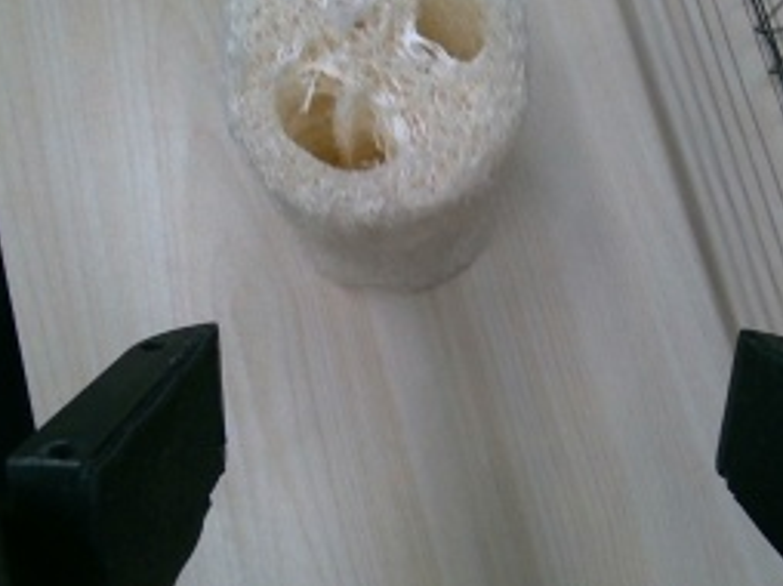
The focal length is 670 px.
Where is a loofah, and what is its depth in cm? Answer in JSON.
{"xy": [377, 26], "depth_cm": 12.6}
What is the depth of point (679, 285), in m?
0.196
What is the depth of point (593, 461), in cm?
19.2
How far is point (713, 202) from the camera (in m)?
0.199
